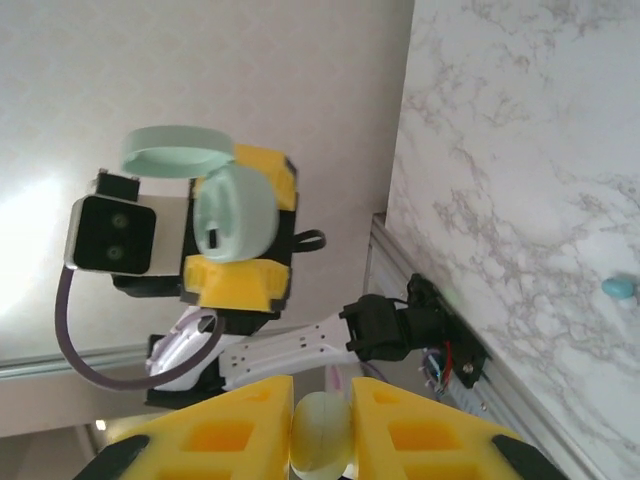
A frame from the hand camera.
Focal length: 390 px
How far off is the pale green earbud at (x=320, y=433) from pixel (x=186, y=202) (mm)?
roughly 203 millimetres
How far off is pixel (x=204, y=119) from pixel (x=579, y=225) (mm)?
roughly 567 millimetres
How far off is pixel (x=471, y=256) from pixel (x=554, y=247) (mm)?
roughly 137 millimetres
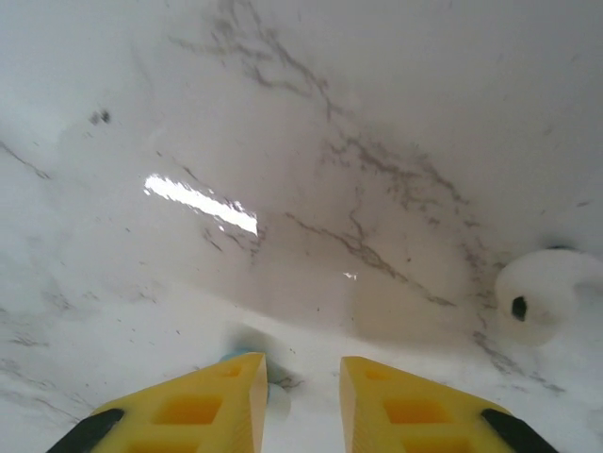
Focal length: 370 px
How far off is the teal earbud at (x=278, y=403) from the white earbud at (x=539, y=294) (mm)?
roughly 81 millimetres
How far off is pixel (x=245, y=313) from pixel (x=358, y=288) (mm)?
roughly 34 millimetres
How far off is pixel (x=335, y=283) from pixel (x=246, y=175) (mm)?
roughly 36 millimetres
